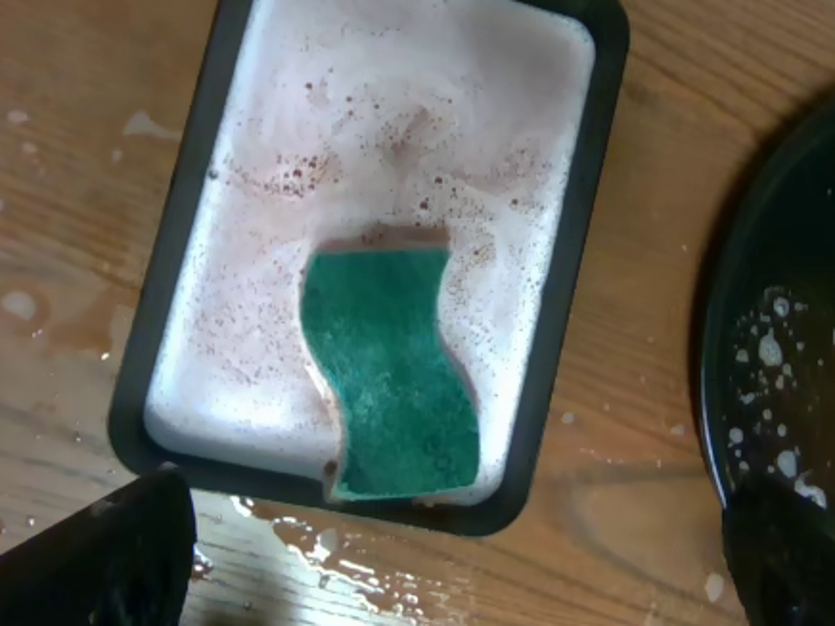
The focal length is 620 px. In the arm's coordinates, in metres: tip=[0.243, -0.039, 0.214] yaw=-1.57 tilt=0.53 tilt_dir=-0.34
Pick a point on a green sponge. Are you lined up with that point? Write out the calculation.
Green sponge: pixel (368, 311)
Where the gripper would land: (374, 373)
Gap right in the image ≈ -0.003 m
Gap up in the image ≈ 0.029 m
Image right, in the arm's axes = (cos(yaw), sin(yaw)) = (cos(-1.57), sin(-1.57)) = (0.001, -1.000)
Image up, in the arm's axes = (-sin(yaw), cos(yaw)) = (1.000, 0.001)
Move = gap right × image right + gap up × image up = -0.003 × (0.001, -1.000) + 0.029 × (1.000, 0.001) = (0.029, 0.003) m
Goal = tip + move = (0.243, -0.039) + (0.029, 0.003) = (0.272, -0.036) m
Distance to move = √(0.029² + 0.003²) = 0.029 m
Lined up (within 0.02 m)? 0.029 ≥ 0.02, so no
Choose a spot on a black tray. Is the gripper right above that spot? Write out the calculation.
Black tray: pixel (811, 251)
Where the gripper would land: (374, 373)
Gap right in the image ≈ 0.246 m
Gap up in the image ≈ 0.066 m
Image right, in the arm's axes = (cos(yaw), sin(yaw)) = (cos(-1.57), sin(-1.57)) = (0.001, -1.000)
Image up, in the arm's axes = (-sin(yaw), cos(yaw)) = (1.000, 0.001)
Move = gap right × image right + gap up × image up = 0.246 × (0.001, -1.000) + 0.066 × (1.000, 0.001) = (0.066, -0.246) m
Goal = tip + move = (0.243, -0.039) + (0.066, -0.246) = (0.309, -0.285) m
Distance to move = √(0.066² + (-0.246)²) = 0.255 m
Lined up (within 0.02 m)? 0.255 ≥ 0.02, so no
